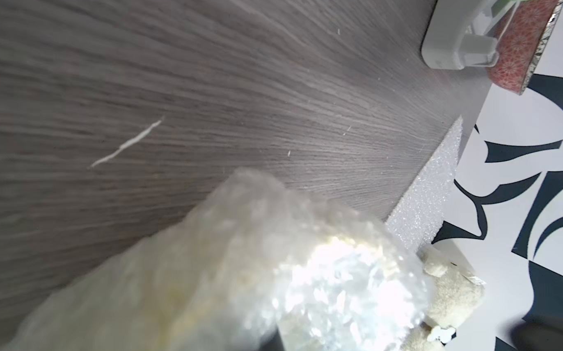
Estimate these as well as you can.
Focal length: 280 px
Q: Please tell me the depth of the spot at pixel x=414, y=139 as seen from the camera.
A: around 31.3 cm
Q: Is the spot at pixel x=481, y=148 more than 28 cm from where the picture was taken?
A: yes
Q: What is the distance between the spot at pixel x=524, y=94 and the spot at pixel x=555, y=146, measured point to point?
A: around 10.9 cm
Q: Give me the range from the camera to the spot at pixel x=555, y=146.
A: around 61.1 cm
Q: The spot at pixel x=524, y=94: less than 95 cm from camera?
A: yes
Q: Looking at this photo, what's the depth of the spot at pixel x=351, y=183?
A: around 21.8 cm
